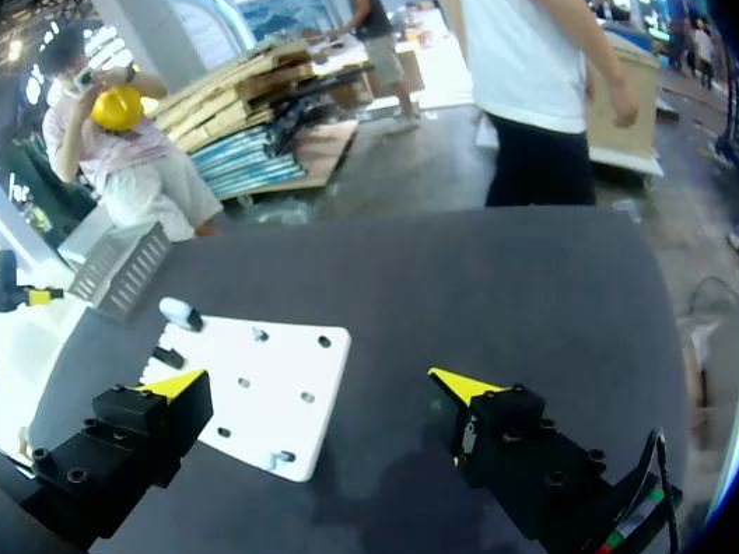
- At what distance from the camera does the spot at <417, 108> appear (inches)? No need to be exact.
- 92 inches
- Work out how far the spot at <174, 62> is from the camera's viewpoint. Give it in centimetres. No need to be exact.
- 191 centimetres
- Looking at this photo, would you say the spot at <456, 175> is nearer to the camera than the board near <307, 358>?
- no
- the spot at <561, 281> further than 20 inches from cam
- no
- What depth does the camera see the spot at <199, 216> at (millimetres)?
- 1011 millimetres
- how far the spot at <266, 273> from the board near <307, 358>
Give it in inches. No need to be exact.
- 6 inches
